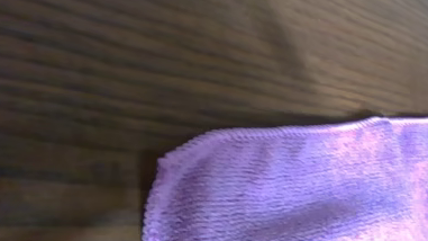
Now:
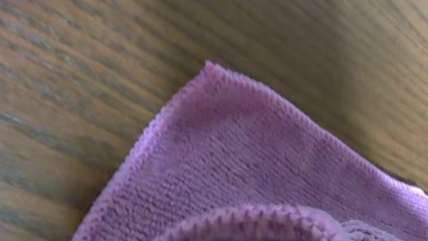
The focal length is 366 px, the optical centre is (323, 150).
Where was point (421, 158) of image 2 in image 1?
[375, 78]
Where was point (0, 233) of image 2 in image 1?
out of view
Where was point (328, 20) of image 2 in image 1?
out of view
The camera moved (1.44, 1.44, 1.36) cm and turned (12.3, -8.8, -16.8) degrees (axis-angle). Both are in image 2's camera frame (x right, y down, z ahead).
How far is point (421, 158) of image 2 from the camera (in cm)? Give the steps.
In image 1: (375, 78)
Lens distortion: small
With the camera's turn undone = (375, 78) rotated by (-12.3, 8.8, 16.8) degrees = (440, 182)
Shift in y = 182 - 158 = 24 px
Pixels from centre = 182 - 150 = 32 px
Depth = (focal length × move down - pixels from centre × move ahead) / shift = (366 × 1.44 - 32 × 1.36) / 24 = (527.04 - 43.52) / 24 = 483.52 / 24 = 20.1 cm
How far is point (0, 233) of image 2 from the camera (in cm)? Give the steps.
In image 1: out of view, so can't triangulate
Depth by eye ≈ 9.5 cm
